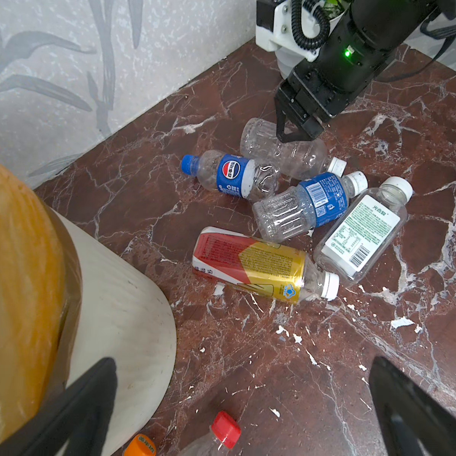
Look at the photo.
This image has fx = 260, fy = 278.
**Question:** If you covered the right half of this photo with your hand, would most of the blue-labelled bottle at (307, 205) still be visible?
A) yes
B) no
**Answer:** B

**Question:** To push the green-and-white-labelled bottle at (360, 233) toward the red-and-yellow bottle at (249, 264), which side of the green-and-white-labelled bottle at (360, 233) does my hand go on, right or left, from the camera's view?
A) right
B) left
**Answer:** A

**Question:** Is the blue-labelled bottle at (307, 205) lost if only the right half of the frame is kept?
A) no
B) yes
**Answer:** A

**Question:** If this camera image were flipped horizontally twice, which side of the Pepsi bottle at (230, 176) would the green-and-white-labelled bottle at (360, 233) be on: right or left?
A) right
B) left
**Answer:** A

